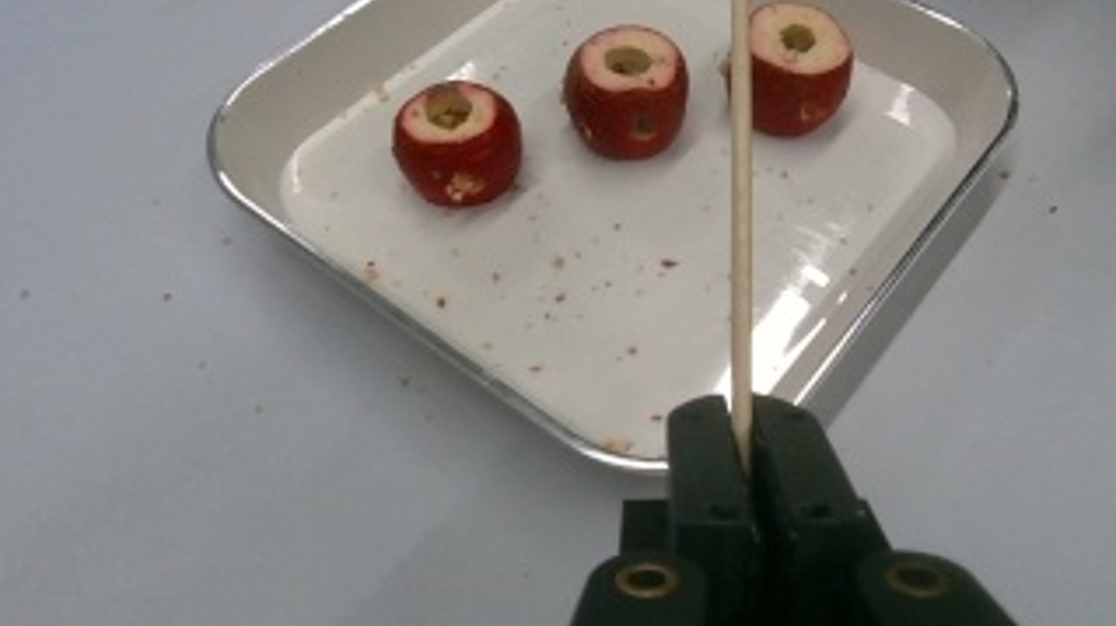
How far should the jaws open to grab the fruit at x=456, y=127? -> 2.8cm
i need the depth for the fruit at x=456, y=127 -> 17.5cm
